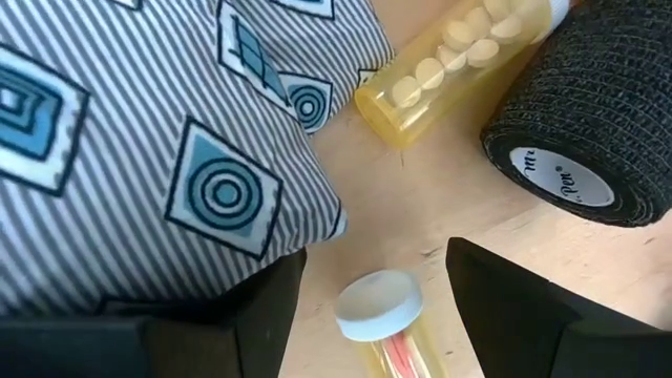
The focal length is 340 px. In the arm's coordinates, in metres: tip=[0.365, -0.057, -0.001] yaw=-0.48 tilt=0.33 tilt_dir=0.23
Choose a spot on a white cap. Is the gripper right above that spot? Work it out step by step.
White cap: pixel (378, 321)
Spot straight below the gripper: (362, 244)
Offset right in the image ≈ 0.000 m
Offset up in the image ≈ -0.020 m
Image right, in the arm's axes = (cos(yaw), sin(yaw)) = (cos(-0.48), sin(-0.48)) = (0.887, -0.462)
Image up, in the arm's axes = (-sin(yaw), cos(yaw)) = (0.462, 0.887)
Move = offset right * image right + offset up * image up = 0.000 * (0.887, -0.462) + (-0.020) * (0.462, 0.887) = (-0.009, -0.018) m
Target = tip + move = (0.365, -0.057) + (-0.009, -0.018) = (0.356, -0.075) m
Distance to move = sqrt((-0.009)^2 + (-0.018)^2) = 0.02012 m
Lined up (within 0.02 m)? 0.02012 >= 0.02, so no
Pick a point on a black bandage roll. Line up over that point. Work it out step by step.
Black bandage roll: pixel (584, 116)
Spot straight below the gripper: (362, 244)
Offset right in the image ≈ 0.047 m
Offset up in the image ≈ 0.041 m
Image right, in the arm's axes = (cos(yaw), sin(yaw)) = (cos(-0.48), sin(-0.48)) = (0.887, -0.462)
Image up, in the arm's axes = (-sin(yaw), cos(yaw)) = (0.462, 0.887)
Move = offset right * image right + offset up * image up = 0.047 * (0.887, -0.462) + 0.041 * (0.462, 0.887) = (0.061, 0.015) m
Target = tip + move = (0.365, -0.057) + (0.061, 0.015) = (0.426, -0.042) m
Distance to move = sqrt(0.061^2 + 0.015^2) = 0.063 m
Lined up to begin with (within 0.02 m)? 0.063 >= 0.02, so no
